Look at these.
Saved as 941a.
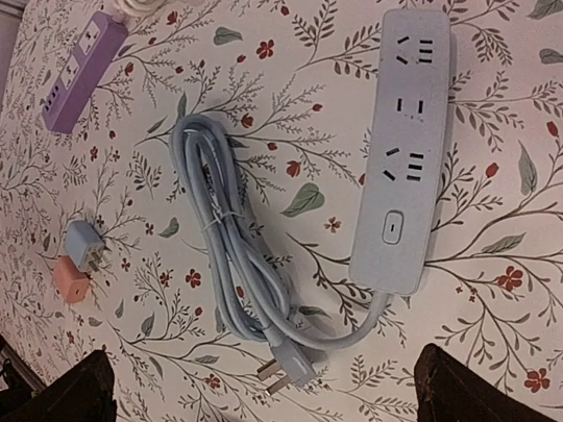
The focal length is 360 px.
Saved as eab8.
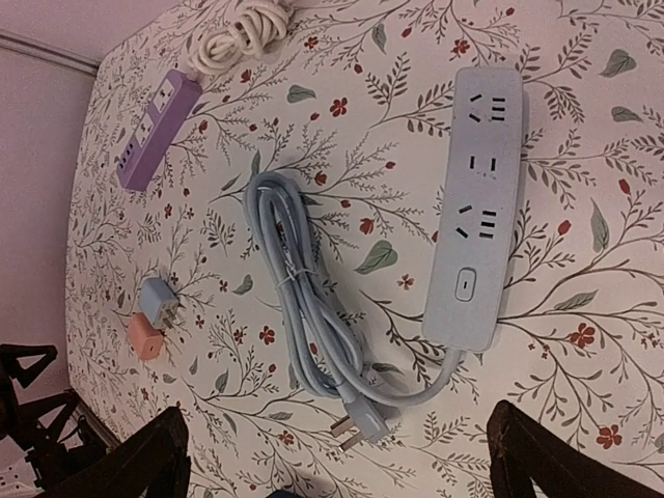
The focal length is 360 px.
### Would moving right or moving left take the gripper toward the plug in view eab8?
Left

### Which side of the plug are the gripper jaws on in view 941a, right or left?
Right

